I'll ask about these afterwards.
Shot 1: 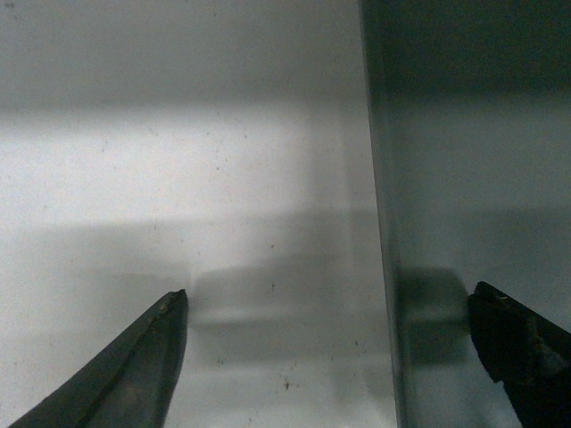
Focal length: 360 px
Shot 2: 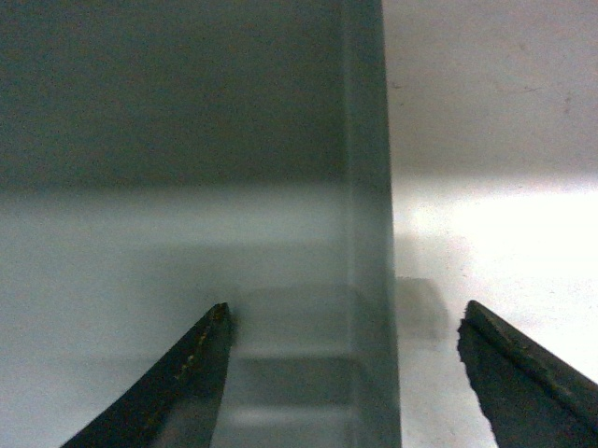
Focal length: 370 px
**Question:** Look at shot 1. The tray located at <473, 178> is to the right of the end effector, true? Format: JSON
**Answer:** {"value": true}

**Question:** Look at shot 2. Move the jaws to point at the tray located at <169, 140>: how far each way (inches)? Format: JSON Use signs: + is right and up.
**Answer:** {"right_in": -2.0, "up_in": 1.5}

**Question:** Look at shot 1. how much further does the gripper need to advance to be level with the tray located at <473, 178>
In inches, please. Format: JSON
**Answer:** {"value_in": 1.1}

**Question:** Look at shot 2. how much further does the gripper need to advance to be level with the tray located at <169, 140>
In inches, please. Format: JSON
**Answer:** {"value_in": 1.3}

